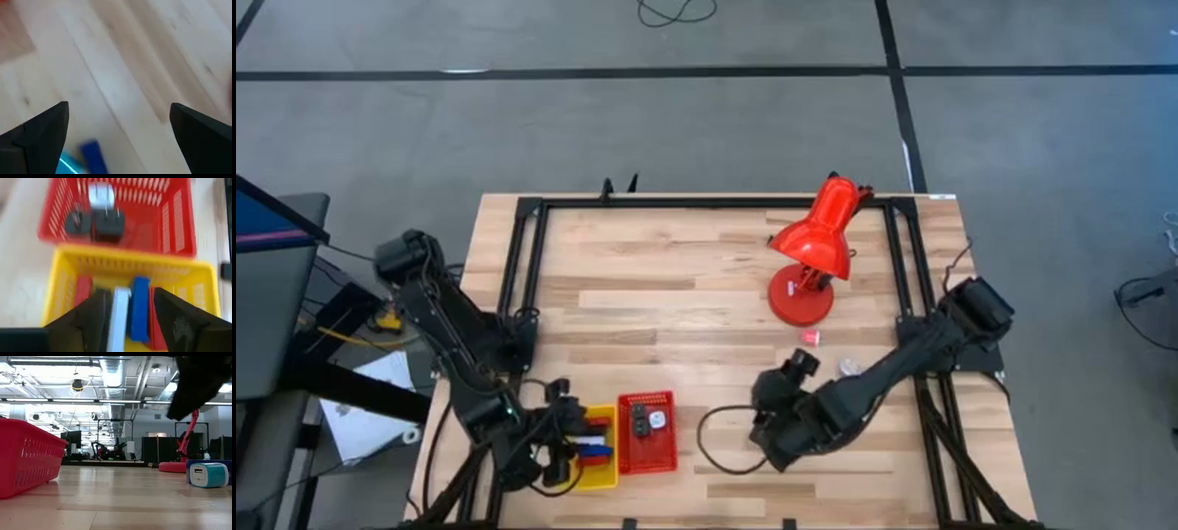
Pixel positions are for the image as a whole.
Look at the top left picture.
The lateral shift required before the jaws line up with the blue stick @ 94,158 is 0.02 meters to the left.
Measured along the approach axis, the fingertips are short of the blue stick @ 94,158 by 0.03 meters.
